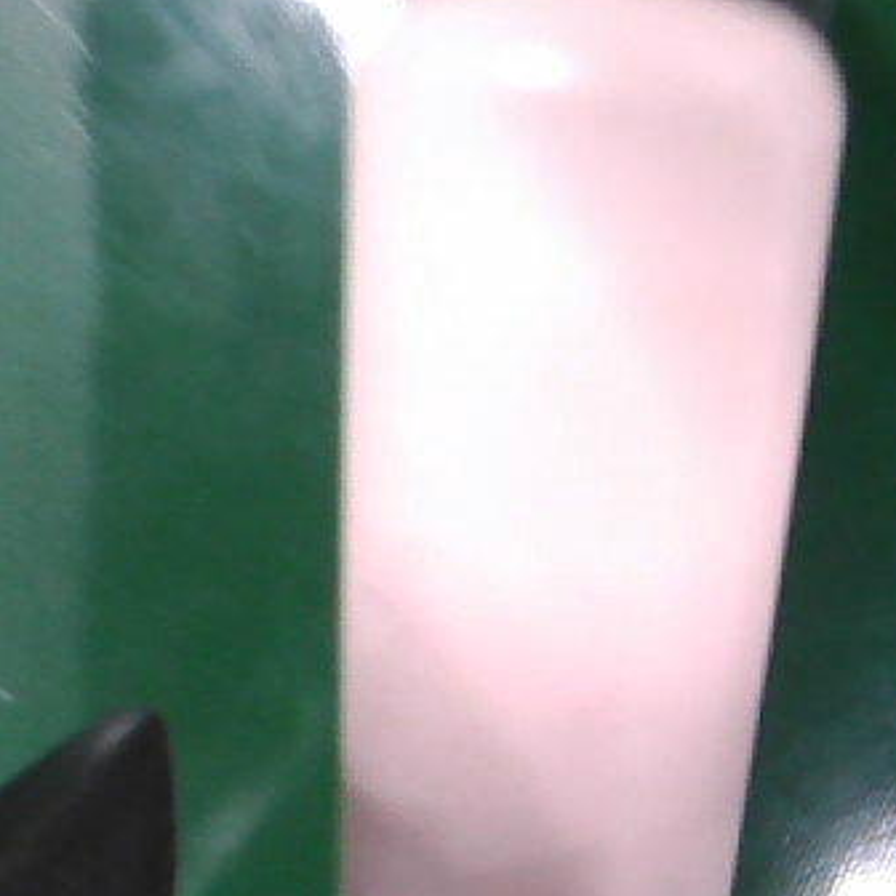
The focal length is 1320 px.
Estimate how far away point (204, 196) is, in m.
0.162
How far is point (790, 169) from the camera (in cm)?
10.4
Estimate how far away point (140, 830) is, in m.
0.111
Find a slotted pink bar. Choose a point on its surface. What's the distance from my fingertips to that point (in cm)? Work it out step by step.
Where the fingertips would meet: at (596, 810), depth: about 12.0 cm
Slotted pink bar: at (598, 145), depth: about 9.9 cm
Ahead = object depth - fingertip depth = 9.9 - 12.0 = -2.1 cm
Right of the fingertips: about 0.0 cm
Down from the fingertips: about -5.5 cm
Straight-line distance = sqrt(ahead^2 + right^2 + down^2) = sqrt((-2.1)^2 + 0.0^2 + (-5.5)^2) = 5.9 cm
